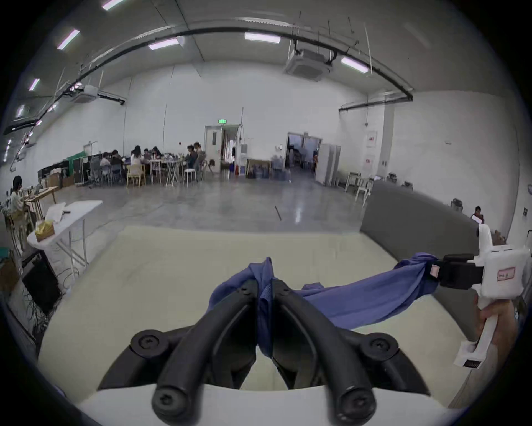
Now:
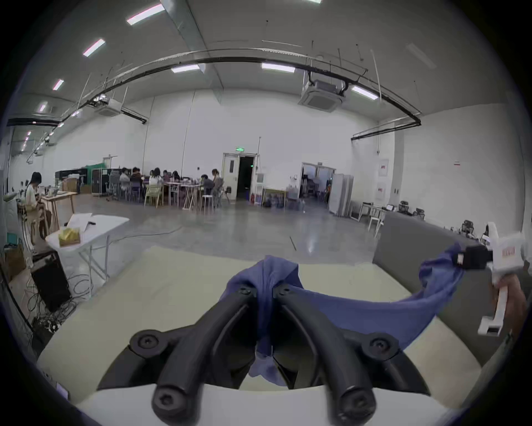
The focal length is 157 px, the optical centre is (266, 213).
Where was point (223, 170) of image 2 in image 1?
[206, 143]
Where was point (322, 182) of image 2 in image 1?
[309, 152]
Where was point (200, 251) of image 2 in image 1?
[183, 227]
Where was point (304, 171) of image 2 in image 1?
[290, 141]
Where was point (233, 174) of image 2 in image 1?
[216, 147]
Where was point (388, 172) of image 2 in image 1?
[376, 144]
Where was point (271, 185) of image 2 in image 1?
[256, 155]
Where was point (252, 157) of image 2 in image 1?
[235, 128]
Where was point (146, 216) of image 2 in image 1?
[128, 197]
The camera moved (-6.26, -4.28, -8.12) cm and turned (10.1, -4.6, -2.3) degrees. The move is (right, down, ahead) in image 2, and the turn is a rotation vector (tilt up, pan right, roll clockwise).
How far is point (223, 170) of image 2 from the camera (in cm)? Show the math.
Match in image 1: (206, 143)
Lens distortion: too large to triangulate
Estimated depth: about 674.2 cm
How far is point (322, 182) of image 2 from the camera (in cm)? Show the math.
Match in image 1: (309, 152)
Lens distortion: small
With the camera's turn undone = (309, 152) rotated by (-10.1, 4.6, 2.3) degrees = (322, 183)
Disparity in y = 183 - 182 = 1 px, too small to triangulate
Estimated depth: about 781.2 cm
